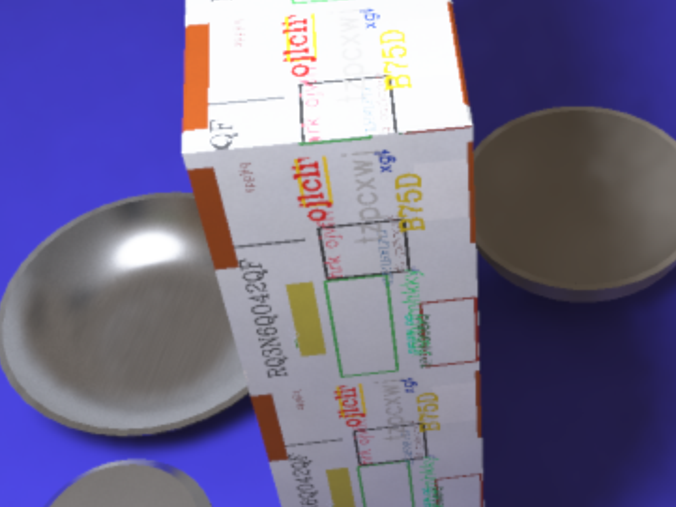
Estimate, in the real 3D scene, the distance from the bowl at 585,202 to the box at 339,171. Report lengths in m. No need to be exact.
around 0.35 metres
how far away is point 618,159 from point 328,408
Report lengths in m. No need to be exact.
around 0.31 metres
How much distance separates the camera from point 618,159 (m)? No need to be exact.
around 0.60 metres
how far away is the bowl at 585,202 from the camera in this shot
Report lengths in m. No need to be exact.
around 0.60 metres
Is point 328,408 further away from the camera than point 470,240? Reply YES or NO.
YES
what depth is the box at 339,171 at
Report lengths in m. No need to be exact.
around 0.27 metres
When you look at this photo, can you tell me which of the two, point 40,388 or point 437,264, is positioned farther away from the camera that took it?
point 40,388
